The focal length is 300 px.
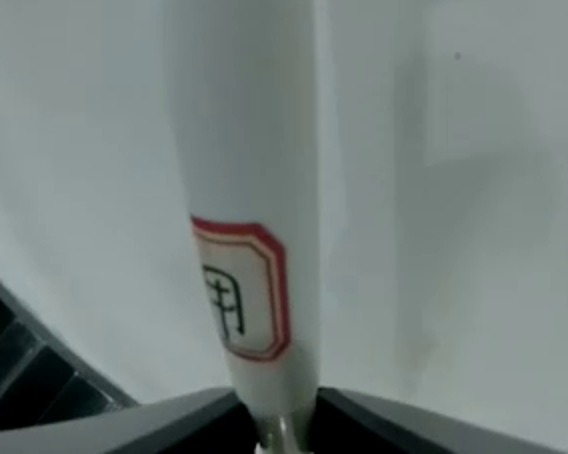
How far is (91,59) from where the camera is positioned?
0.10 meters

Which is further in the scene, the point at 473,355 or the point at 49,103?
the point at 49,103

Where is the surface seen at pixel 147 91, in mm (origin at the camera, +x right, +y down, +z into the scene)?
(-51, -51, 102)

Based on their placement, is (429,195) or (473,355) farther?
(473,355)

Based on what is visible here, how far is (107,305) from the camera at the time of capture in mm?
214

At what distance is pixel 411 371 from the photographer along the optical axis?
0.398 ft

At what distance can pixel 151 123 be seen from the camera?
0.361 feet

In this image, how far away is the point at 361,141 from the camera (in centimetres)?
8.0

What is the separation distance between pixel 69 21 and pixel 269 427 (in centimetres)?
17.3

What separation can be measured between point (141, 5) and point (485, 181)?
0.12 m

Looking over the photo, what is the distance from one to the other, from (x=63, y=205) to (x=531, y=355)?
0.853ft

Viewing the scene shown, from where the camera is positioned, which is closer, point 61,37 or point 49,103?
point 61,37

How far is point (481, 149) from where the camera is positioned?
67 millimetres

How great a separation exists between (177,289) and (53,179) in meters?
0.11

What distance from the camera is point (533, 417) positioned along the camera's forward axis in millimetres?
108

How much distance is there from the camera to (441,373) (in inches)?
4.54

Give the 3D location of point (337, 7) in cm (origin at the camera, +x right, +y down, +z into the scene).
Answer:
(1.2, -5.3, 6.4)

